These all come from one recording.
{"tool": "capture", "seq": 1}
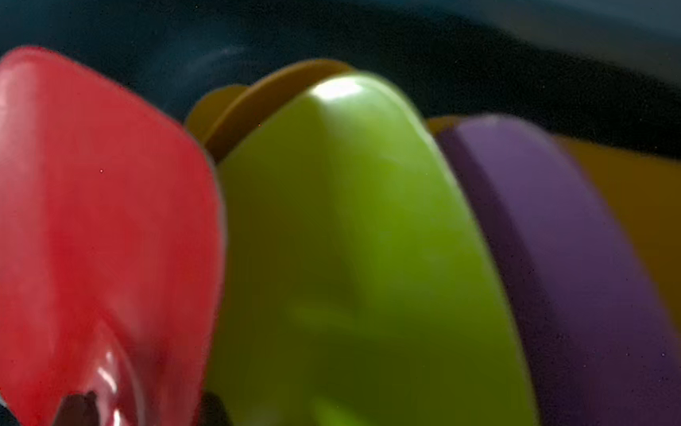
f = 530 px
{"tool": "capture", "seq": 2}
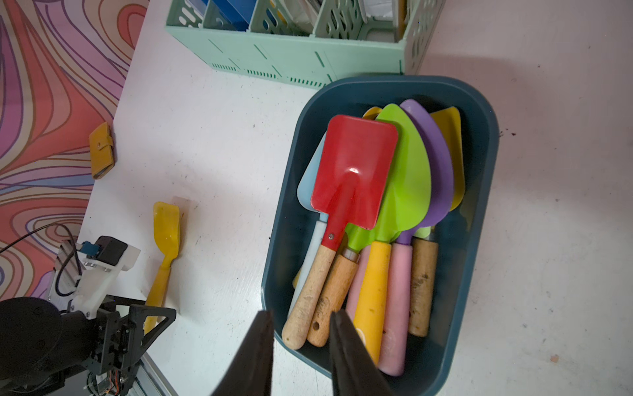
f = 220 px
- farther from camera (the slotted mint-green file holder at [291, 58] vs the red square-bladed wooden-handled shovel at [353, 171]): the slotted mint-green file holder
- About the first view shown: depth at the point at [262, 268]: 90 mm
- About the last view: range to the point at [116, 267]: 283 mm
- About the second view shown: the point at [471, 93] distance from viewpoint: 165 mm
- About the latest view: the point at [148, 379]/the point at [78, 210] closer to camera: the point at [148, 379]
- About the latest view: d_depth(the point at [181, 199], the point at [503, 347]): 194 mm
